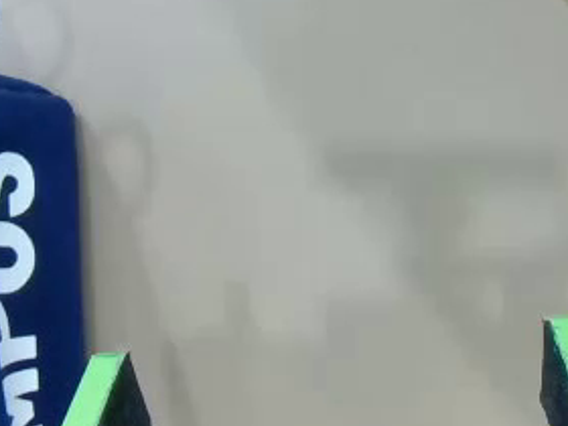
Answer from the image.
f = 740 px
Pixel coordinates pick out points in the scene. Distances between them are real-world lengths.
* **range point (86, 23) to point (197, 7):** 0.047 meters.
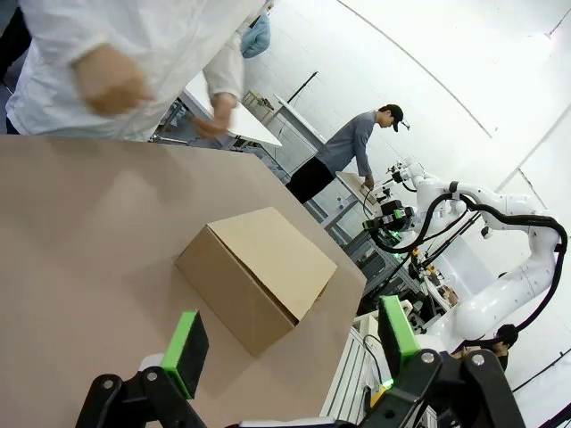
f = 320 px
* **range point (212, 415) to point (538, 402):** 2.928 meters.
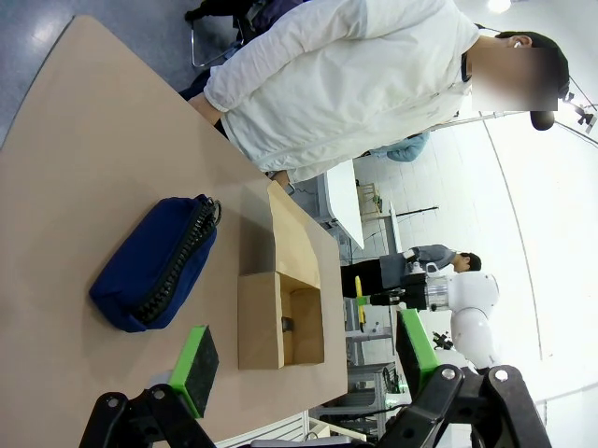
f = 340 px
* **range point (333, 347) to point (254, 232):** 0.545 meters.
